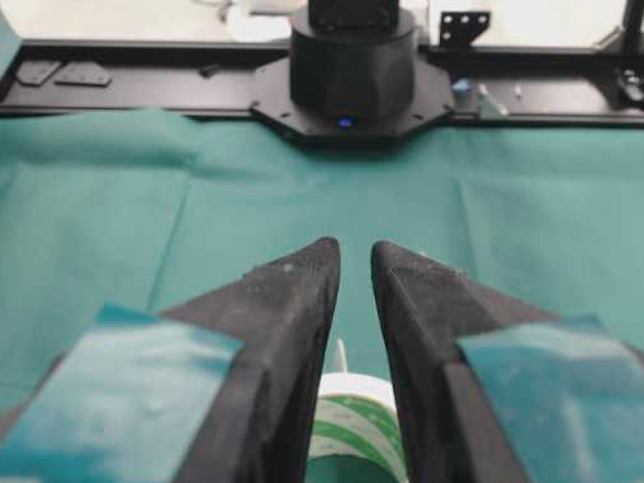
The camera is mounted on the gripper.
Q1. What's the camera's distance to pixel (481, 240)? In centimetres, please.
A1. 64.0 centimetres.

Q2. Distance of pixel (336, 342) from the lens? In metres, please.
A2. 0.542 metres.

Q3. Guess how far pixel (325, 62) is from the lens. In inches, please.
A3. 29.5 inches.

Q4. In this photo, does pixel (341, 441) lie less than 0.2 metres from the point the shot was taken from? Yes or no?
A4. No.

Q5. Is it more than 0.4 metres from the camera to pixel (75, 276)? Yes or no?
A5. Yes.

